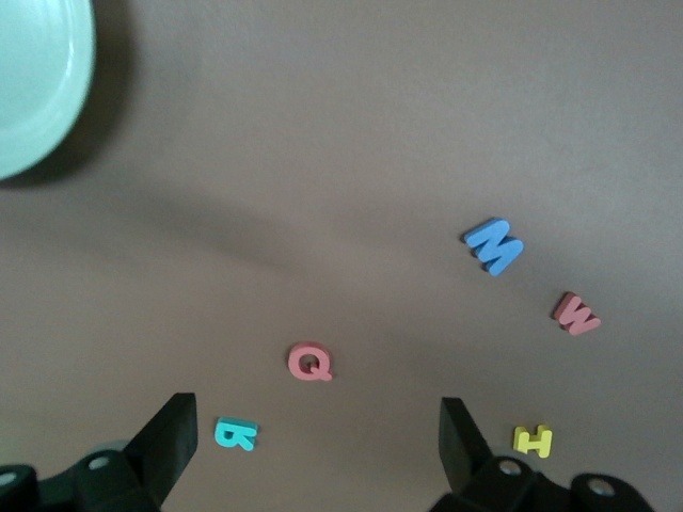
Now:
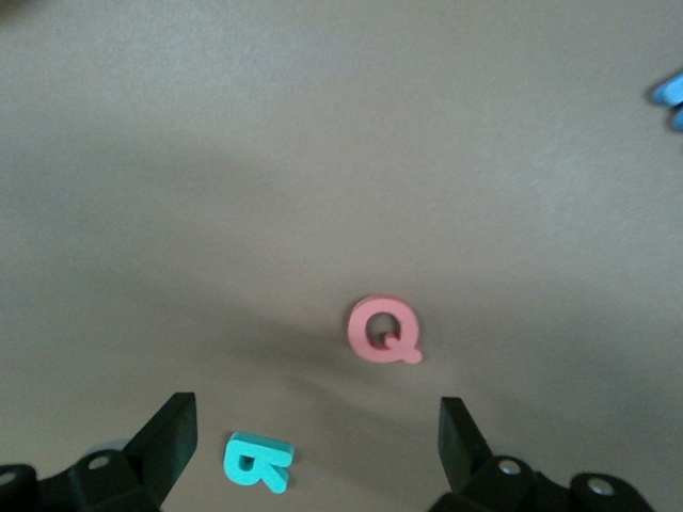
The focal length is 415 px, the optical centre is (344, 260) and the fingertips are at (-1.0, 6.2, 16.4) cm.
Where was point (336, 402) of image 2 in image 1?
[282, 400]
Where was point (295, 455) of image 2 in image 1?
[259, 429]
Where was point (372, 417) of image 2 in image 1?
[304, 408]
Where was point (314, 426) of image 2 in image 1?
[269, 413]
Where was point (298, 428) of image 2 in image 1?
[259, 414]
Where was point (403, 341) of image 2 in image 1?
[321, 370]
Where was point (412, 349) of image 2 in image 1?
[326, 373]
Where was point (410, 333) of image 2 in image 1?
[324, 366]
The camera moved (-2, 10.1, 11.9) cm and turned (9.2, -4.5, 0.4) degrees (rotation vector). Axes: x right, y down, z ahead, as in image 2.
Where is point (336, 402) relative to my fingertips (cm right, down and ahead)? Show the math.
Match in image 1: (282, 400)
Lens distortion: small
Without the rotation = (282, 400) rotated by (-9.2, 4.5, -0.4) degrees = (313, 478)
Shift in y = 478 − 402 = 76 px
Pixels from centre = 478 − 260 = 218 px
Depth = (focal length × move down − pixels from centre × move ahead) / shift = (415 × 10.1 − 218 × 11.9) / 76 = (4191.5 − 2594.2) / 76 = 1597.3 / 76 = 21.0 cm
Right of the camera = (x − centre x) × depth / focal length = (336 − 344) × 21.0 / 415 = -0.4 cm
Down from the camera = (y − centre y) × depth / focal length = (402 − 260) × 21.0 / 415 = 7.2 cm
Offset = (right, down, depth) − fingertips = (-0.4, 7.2, 21.0) − (-1.0, 6.2, 16.4) = (0.6, 1.0, 4.6) cm
Between the fingers? no
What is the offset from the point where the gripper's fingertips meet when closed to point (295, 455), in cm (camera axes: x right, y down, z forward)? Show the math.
Match in image 1: (259, 429)
Lens distortion: small
Without the rotation = (259, 429) rotated by (-9.2, 4.5, -0.4) degrees = (288, 510)
Shift in y = 510 − 455 = 55 px
Pixels from centre = 510 − 260 = 250 px
Depth = (focal length × move down − pixels from centre × move ahead) / shift = (415 × 10.1 − 250 × 11.9) / 55 = (4191.5 − 2975) / 55 = 1216.5 / 55 = 22.1 cm
Right of the camera = (x − centre x) × depth / focal length = (295 − 344) × 22.1 / 415 = -2.6 cm
Down from the camera = (y − centre y) × depth / focal length = (455 − 260) × 22.1 / 415 = 10.4 cm
Offset = (right, down, depth) − fingertips = (-2.6, 10.4, 22.1) − (-1.0, 6.2, 16.4) = (-1.6, 4.2, 5.7) cm
Between the fingers? no
